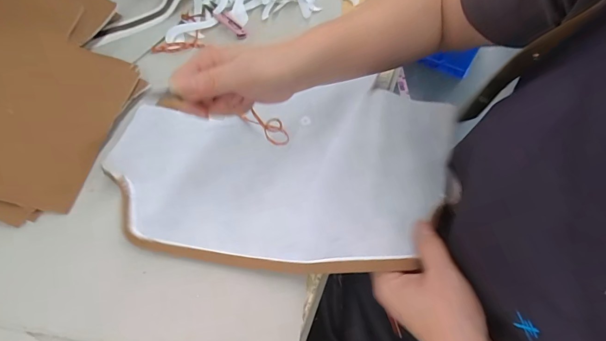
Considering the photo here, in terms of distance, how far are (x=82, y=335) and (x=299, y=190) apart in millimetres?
230

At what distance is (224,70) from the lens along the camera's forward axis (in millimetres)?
262

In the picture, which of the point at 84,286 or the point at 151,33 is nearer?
the point at 84,286

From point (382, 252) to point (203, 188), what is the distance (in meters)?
0.194

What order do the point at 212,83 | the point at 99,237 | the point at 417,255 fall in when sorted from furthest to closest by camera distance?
the point at 99,237
the point at 417,255
the point at 212,83

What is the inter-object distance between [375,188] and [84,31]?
1.659ft

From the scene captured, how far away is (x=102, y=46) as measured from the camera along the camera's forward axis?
49.6 cm

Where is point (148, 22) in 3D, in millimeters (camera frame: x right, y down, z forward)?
(-243, -232, 524)

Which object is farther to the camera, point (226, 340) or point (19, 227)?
point (19, 227)

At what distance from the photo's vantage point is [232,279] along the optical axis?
0.304 meters

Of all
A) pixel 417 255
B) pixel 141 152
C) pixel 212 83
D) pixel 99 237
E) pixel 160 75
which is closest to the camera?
pixel 212 83

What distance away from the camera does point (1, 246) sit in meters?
0.316

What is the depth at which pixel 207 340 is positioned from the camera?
0.277 metres

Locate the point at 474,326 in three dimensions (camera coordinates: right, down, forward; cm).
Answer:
(11.8, 10.8, 23.5)

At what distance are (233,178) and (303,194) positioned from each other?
0.082m

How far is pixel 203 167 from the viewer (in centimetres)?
37.8

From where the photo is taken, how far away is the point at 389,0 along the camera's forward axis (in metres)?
0.340

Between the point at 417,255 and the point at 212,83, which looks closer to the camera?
the point at 212,83

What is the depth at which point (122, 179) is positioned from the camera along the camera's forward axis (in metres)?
0.357

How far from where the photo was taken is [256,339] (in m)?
0.278

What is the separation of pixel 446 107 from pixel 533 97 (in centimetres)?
11.8

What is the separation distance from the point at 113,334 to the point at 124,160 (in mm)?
180

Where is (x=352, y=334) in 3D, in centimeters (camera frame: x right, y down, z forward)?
(6.0, 20.0, 41.0)
